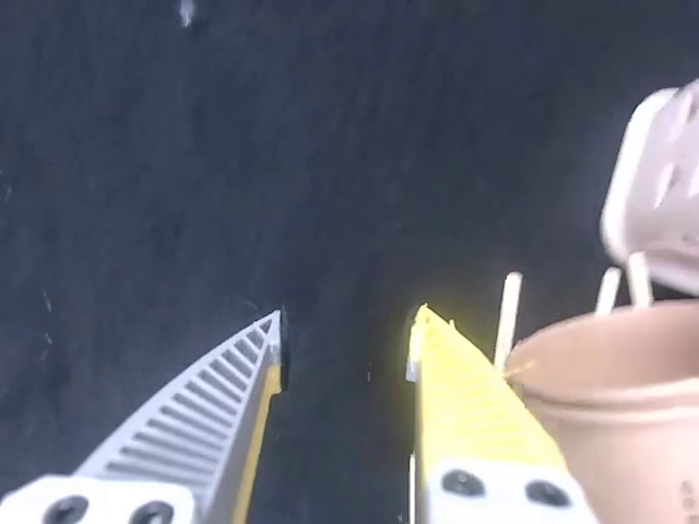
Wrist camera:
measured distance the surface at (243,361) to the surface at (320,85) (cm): 12.8
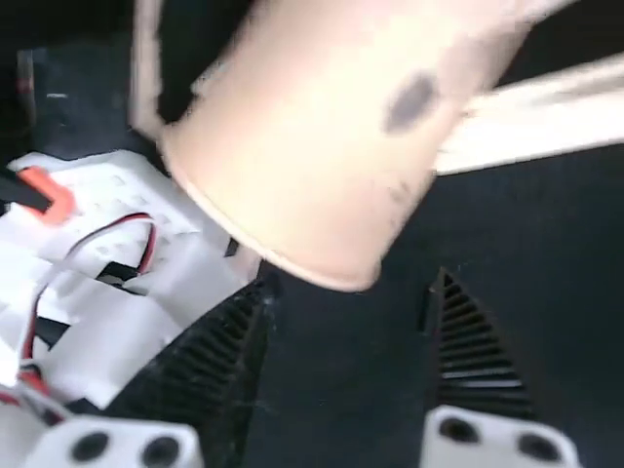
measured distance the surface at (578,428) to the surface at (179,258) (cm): 21.9
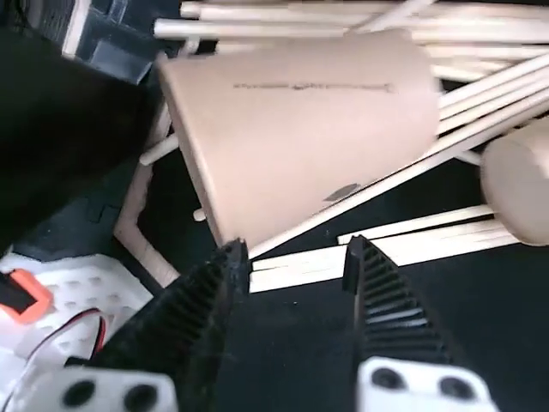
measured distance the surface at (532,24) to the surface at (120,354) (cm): 22.6
